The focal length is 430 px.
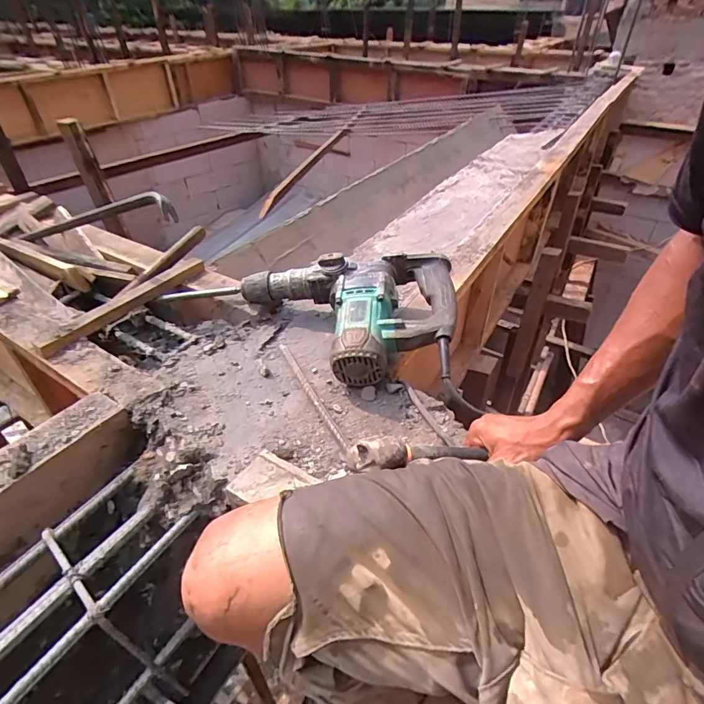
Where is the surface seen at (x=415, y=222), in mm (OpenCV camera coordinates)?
(160, -326, 1087)

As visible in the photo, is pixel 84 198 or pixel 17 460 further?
pixel 84 198

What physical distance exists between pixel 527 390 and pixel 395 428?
7.363 feet

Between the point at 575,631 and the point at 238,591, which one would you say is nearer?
the point at 575,631

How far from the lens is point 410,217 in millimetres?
1110

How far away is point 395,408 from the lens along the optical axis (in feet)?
2.02

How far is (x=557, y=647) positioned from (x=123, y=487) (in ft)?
1.70

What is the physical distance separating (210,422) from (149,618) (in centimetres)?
32.6

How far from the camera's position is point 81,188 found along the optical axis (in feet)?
7.42

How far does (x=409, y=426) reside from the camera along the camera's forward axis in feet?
1.96

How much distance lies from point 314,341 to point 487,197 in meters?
0.79

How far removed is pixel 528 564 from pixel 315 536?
16.6 centimetres

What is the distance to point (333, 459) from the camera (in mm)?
550

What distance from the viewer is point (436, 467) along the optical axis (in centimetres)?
40.5

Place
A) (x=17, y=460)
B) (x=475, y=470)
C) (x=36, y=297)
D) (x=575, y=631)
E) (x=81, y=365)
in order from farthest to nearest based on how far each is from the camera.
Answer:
(x=36, y=297) → (x=81, y=365) → (x=17, y=460) → (x=475, y=470) → (x=575, y=631)

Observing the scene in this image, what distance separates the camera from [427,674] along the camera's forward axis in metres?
0.32

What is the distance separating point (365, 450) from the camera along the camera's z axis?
18.04 inches

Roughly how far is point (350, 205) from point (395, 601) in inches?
51.58

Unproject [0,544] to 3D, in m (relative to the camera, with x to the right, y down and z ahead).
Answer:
(-0.418, 0.229, 0.513)

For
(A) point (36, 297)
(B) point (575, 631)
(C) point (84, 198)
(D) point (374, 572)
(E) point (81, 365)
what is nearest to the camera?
(B) point (575, 631)

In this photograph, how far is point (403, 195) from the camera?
5.317 feet

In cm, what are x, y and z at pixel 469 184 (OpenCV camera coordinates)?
(35.4, -50.8, 130.6)

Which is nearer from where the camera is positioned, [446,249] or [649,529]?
[649,529]
